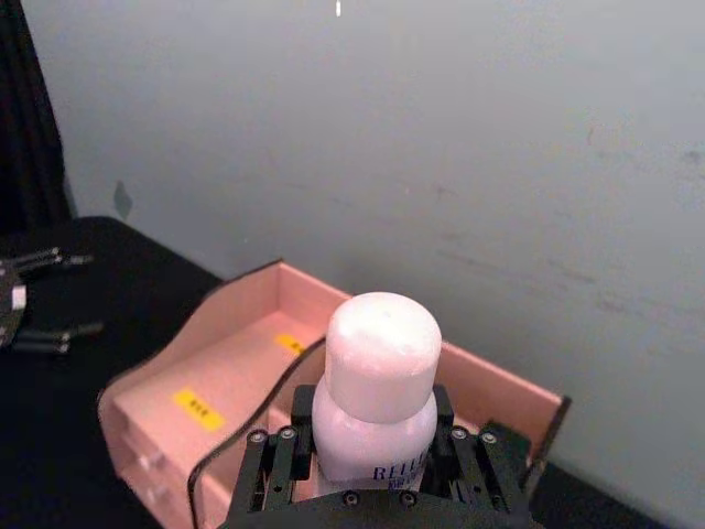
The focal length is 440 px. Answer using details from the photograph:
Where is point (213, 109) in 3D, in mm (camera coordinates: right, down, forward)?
(-174, -198, 550)

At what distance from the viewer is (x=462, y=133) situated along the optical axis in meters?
0.37

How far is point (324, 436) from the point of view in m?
0.13

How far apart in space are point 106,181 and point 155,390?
0.61 m

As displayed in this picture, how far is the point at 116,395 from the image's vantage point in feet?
1.07

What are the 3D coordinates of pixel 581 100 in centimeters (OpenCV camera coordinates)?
(16.4, -11.6, 30.5)

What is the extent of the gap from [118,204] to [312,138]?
1.698 ft

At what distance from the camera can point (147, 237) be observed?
2.496 feet

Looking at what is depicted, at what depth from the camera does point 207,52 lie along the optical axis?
1.710 feet

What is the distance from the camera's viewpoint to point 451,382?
0.34 metres

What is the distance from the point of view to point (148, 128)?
0.66 meters

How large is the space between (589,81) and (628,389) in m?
0.24

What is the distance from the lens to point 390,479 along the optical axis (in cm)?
13.1

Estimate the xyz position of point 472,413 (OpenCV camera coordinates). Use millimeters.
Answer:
(94, 114, 332)

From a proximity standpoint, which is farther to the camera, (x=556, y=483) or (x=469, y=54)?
(x=556, y=483)

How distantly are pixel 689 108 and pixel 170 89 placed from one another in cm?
57.9

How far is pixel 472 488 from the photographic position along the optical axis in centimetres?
11.9

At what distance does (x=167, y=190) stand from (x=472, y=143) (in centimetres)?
50.2

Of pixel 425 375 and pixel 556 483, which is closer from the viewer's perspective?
pixel 425 375

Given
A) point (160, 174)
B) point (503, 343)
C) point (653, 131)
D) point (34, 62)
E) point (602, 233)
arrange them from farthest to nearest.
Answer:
point (34, 62), point (160, 174), point (503, 343), point (602, 233), point (653, 131)

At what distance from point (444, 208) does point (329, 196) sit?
0.14m

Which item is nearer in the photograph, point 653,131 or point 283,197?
point 653,131

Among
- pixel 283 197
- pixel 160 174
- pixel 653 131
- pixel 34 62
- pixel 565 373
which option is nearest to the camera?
pixel 653 131
